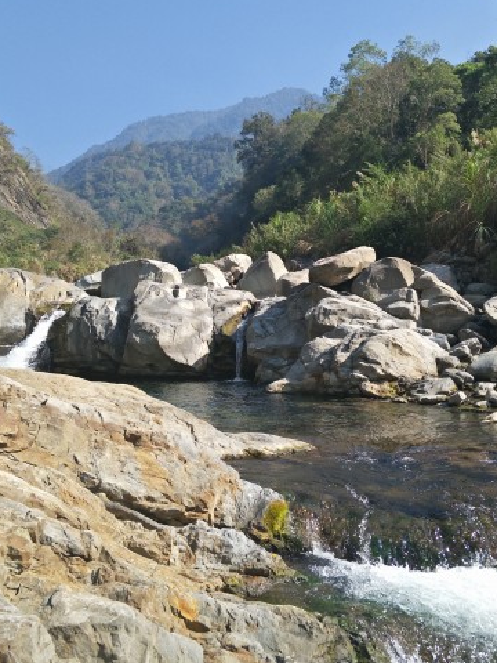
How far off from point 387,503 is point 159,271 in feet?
43.5

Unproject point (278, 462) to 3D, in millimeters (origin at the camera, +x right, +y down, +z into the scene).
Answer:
(338, 1479, 7964)

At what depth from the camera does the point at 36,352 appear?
17.2m

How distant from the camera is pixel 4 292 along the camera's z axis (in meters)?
18.0

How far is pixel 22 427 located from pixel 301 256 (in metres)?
19.7

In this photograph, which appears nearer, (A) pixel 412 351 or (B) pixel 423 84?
(A) pixel 412 351

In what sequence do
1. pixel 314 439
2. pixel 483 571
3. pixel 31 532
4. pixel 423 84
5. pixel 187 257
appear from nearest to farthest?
pixel 31 532 → pixel 483 571 → pixel 314 439 → pixel 423 84 → pixel 187 257

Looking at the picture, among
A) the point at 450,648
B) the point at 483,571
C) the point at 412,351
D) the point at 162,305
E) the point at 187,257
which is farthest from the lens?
the point at 187,257

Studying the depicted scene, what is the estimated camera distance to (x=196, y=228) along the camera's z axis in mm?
64174

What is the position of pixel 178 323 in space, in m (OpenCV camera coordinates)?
(-1.53, -0.17, 15.38)

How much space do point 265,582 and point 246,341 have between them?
34.8ft

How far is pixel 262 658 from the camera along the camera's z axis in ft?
12.8

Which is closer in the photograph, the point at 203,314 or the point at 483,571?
the point at 483,571

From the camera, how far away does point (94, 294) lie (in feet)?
69.6

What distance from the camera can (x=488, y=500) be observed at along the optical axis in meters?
6.70

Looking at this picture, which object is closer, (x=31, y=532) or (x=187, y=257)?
(x=31, y=532)

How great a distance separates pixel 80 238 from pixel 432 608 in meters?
44.3

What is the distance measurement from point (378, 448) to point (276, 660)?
511cm

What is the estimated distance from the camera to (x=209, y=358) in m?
15.8

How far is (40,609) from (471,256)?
54.8 ft

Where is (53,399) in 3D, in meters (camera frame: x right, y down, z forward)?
(-1.52, 0.53, 5.46)

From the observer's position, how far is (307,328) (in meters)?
14.7

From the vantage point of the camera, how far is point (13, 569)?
3516mm
